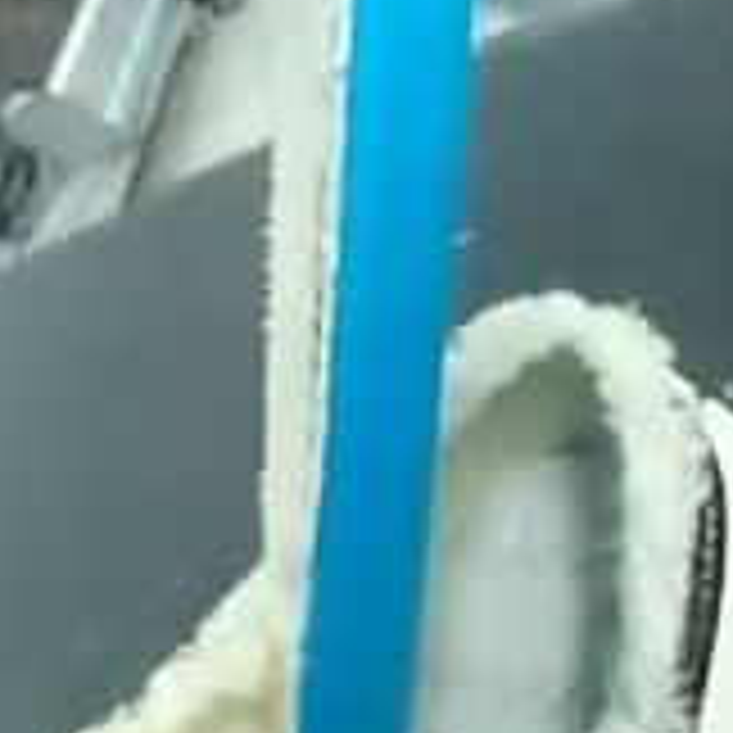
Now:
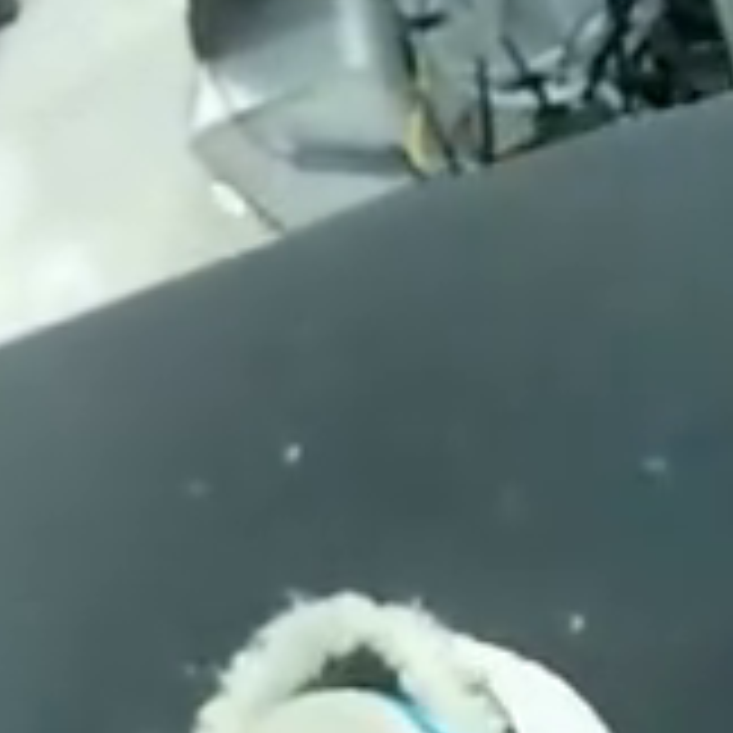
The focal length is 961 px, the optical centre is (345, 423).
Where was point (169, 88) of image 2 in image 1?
hidden
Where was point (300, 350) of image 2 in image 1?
[498, 150]
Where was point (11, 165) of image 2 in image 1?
[271, 94]
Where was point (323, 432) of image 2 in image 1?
[512, 221]
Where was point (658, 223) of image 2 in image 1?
out of view
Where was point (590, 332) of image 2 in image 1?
out of view
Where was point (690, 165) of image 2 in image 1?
out of view
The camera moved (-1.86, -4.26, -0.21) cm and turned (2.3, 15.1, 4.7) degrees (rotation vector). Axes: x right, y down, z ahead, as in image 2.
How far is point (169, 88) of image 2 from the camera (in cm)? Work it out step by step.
Same point in image 1: hidden, so can't triangulate
Depth ≈ 152.5 cm
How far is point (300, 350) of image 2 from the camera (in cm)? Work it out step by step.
Same point in image 1: (498, 150)
Lens distortion: too large to triangulate
Depth ≈ 24.6 cm
